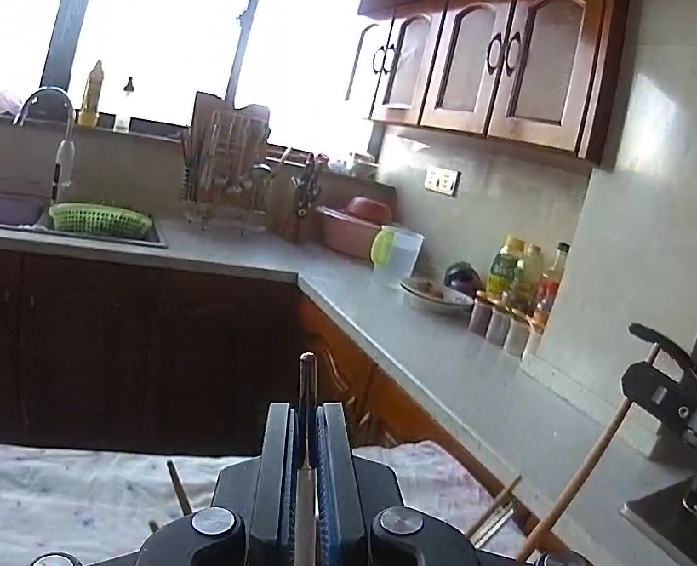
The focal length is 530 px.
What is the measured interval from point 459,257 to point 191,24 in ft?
4.23

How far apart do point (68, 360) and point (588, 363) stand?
4.252 ft

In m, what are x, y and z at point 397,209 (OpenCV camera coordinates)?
(0.207, -0.304, 2.176)

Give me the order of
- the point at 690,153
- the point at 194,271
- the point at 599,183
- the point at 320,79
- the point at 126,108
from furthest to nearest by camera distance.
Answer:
the point at 320,79 > the point at 126,108 > the point at 194,271 > the point at 599,183 > the point at 690,153

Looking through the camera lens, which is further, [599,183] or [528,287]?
[528,287]

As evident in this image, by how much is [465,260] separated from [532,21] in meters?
0.85

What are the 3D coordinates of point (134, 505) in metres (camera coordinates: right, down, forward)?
(-0.234, 0.249, 0.513)

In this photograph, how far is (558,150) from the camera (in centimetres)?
109.3

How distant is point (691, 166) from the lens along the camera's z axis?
838mm

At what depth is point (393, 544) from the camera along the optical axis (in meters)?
0.07

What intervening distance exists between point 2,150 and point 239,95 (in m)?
0.93

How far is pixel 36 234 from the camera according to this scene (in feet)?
3.98

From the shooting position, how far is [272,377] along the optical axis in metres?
1.53

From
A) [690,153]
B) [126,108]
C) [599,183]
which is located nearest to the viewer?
[690,153]

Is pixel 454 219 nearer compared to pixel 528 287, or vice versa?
pixel 528 287

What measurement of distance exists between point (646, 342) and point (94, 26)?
1880 mm

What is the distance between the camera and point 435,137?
1964 mm

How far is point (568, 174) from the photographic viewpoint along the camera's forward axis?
1.41 metres

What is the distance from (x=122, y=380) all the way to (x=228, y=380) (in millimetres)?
310

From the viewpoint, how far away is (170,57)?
1.71 metres

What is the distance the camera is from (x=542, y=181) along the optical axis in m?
1.50

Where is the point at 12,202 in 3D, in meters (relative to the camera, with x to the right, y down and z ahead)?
(-1.073, -0.261, 1.426)

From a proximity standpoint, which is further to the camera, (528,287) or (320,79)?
(320,79)
